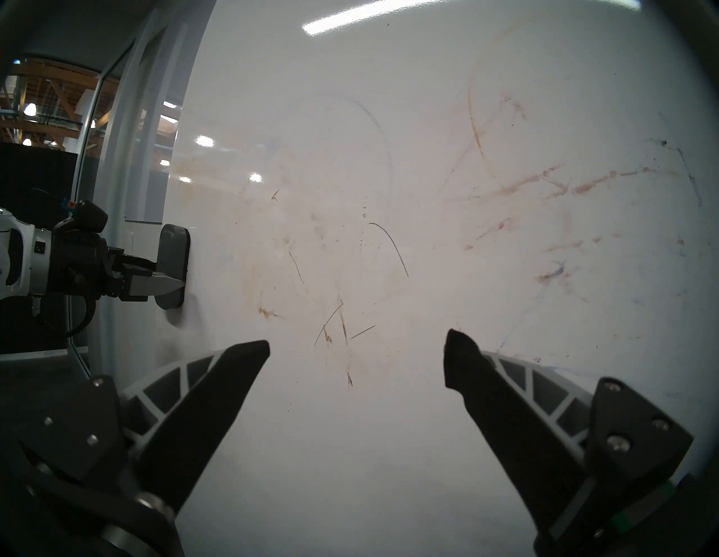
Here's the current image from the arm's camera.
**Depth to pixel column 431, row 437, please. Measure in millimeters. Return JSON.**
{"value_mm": 210}

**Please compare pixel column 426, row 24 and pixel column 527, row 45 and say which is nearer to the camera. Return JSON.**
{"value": "pixel column 527, row 45"}

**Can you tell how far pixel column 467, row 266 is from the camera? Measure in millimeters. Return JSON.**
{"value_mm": 200}

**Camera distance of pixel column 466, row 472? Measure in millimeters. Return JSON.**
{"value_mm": 194}

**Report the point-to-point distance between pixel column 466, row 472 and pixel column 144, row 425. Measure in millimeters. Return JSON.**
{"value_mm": 230}

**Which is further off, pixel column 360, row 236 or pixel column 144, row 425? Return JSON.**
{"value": "pixel column 360, row 236"}

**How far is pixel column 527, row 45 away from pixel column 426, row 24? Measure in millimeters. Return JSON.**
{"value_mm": 94}

